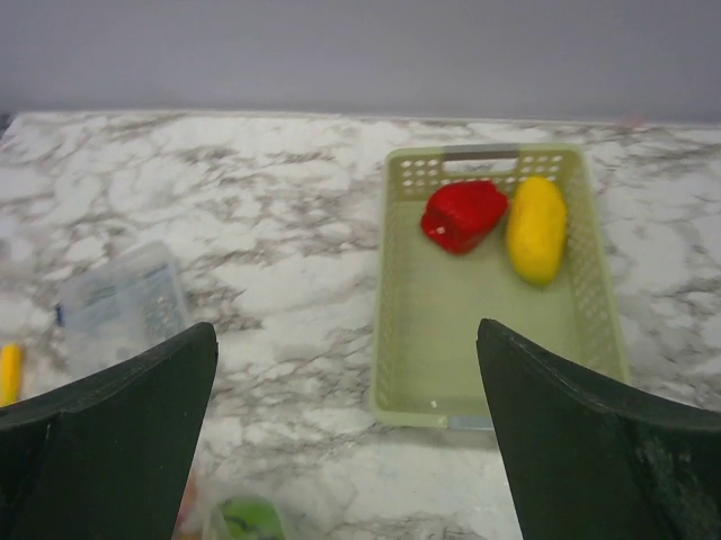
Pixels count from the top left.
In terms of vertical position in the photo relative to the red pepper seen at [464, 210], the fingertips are further down.
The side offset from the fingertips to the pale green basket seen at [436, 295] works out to 8.9 cm to the right.
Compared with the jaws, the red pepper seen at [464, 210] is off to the right.
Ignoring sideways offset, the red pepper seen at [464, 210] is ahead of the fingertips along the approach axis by 26.7 cm.
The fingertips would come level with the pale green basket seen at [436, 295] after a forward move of 21.6 cm.
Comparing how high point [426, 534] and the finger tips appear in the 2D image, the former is lower.
